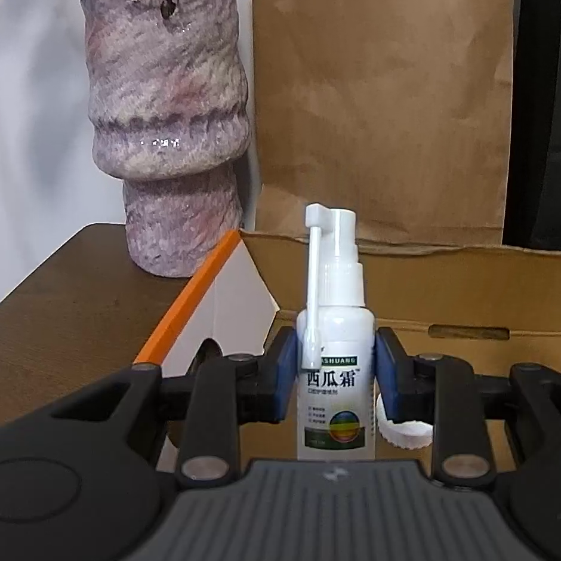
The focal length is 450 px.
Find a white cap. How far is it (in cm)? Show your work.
Pixel: (334, 270)
Edge pixels: (307, 286), (362, 288)
Apparent span = √((362 - 307)² + (288 - 286)²) = 55 px
Physical span ≈ 1.9 cm
Distance = focal length · physical span / apparent span = 450 · 1.9 / 55 = 15.5 cm
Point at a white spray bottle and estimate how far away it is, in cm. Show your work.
Pixel: (334, 326)
Edge pixels: (298, 332), (374, 332)
Apparent span = 374 - 298 = 76 px
Physical span ≈ 2.5 cm
Distance = focal length · physical span / apparent span = 450 · 2.5 / 76 = 14.8 cm
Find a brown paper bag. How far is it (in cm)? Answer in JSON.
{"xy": [384, 46], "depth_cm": 30.8}
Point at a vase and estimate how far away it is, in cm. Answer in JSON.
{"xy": [165, 68], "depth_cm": 27.4}
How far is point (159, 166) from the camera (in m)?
0.30
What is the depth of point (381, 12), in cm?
30.0
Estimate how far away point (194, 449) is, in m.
0.06
